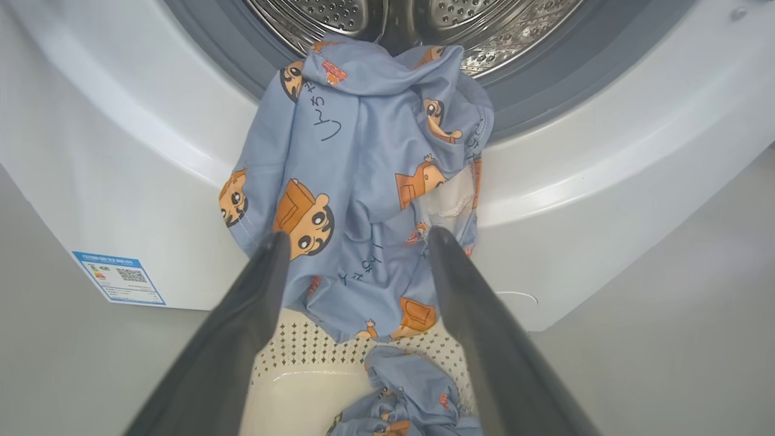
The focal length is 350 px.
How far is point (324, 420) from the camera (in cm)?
38.6
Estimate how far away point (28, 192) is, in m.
0.269
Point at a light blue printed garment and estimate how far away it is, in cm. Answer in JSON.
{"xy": [371, 128], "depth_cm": 23.3}
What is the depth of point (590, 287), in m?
0.394
